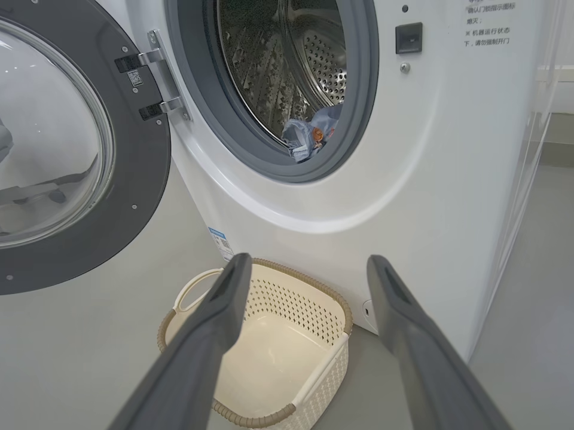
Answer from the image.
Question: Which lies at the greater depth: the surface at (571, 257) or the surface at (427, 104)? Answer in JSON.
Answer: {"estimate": "surface at (571, 257)"}

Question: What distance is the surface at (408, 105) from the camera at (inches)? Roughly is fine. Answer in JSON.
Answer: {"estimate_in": 10}

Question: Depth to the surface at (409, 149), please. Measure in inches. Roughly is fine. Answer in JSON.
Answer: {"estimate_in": 11}

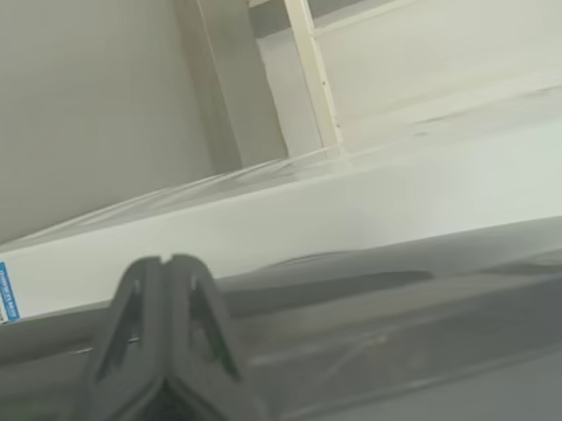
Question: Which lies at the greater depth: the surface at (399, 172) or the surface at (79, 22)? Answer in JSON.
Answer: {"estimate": "surface at (79, 22)"}

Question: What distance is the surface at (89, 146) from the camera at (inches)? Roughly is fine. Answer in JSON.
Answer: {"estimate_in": 38}

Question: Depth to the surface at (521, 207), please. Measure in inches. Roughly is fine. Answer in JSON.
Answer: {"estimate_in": 18}

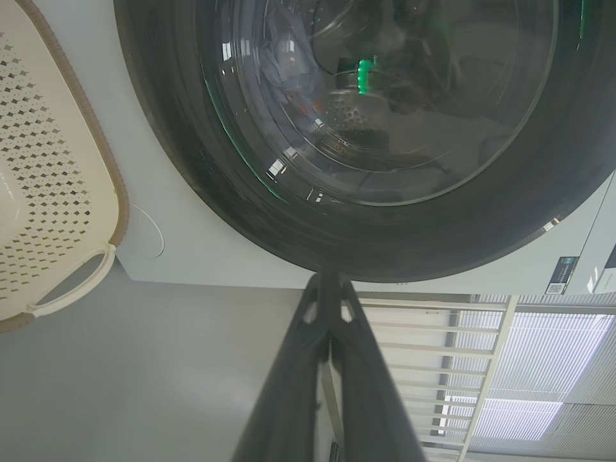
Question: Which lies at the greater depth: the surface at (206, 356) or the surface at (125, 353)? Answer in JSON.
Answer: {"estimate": "surface at (206, 356)"}

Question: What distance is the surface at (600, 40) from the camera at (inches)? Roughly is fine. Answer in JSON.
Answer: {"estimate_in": 9}

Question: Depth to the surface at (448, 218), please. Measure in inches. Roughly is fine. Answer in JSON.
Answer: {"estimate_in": 13}

